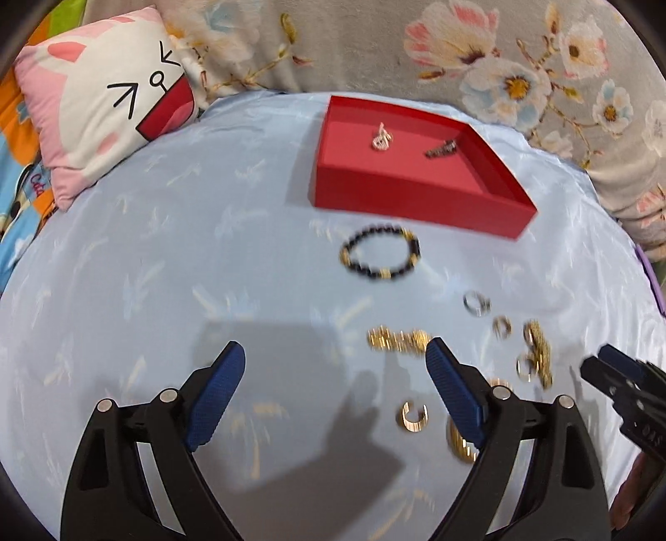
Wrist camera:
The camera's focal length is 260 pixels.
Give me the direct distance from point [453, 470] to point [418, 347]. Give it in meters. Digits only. 0.089
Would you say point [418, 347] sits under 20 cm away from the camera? yep
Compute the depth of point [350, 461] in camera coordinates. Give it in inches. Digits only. 4.4
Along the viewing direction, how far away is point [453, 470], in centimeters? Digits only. 10.7
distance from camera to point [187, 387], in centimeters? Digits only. 7.3
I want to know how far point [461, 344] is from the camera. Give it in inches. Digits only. 6.4
